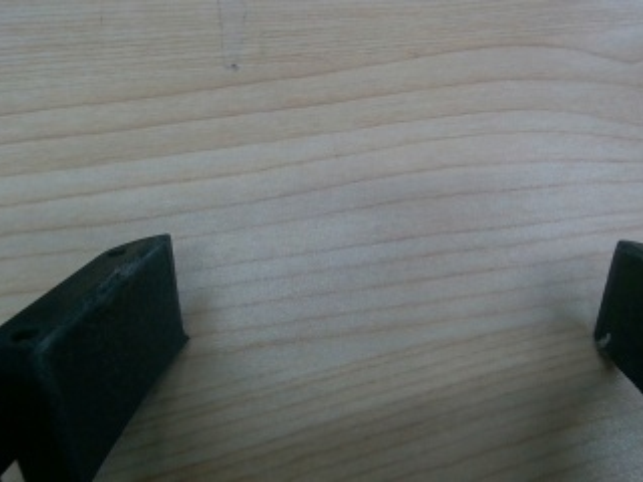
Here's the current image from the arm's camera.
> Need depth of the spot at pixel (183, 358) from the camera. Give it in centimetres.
Roughly 9.4 cm from the viewpoint.
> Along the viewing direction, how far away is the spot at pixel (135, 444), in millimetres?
I'd estimate 88 mm.
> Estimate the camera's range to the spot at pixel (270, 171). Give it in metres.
The depth is 0.113 m.
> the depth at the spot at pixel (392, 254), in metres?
0.102 m or so.
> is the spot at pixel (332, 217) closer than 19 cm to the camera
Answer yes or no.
yes
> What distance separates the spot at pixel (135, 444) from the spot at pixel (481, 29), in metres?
They're about 0.144 m apart.
